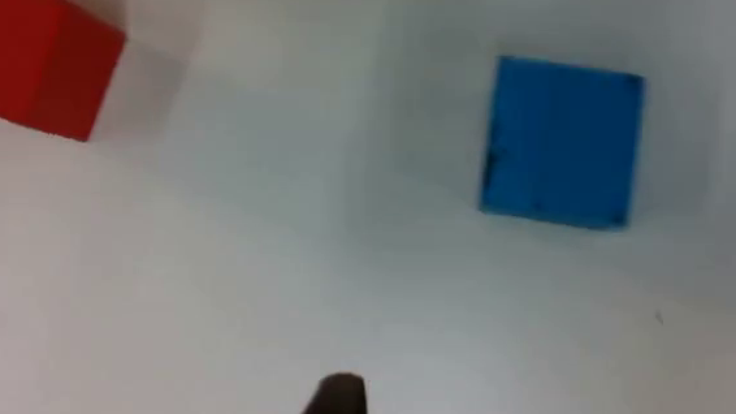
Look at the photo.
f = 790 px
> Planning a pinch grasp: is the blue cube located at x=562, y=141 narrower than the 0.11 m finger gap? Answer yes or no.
Yes
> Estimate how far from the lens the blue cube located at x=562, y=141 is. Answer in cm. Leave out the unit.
26.2
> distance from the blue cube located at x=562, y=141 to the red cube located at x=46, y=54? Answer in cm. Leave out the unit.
18.2
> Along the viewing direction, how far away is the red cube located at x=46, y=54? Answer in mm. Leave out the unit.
281
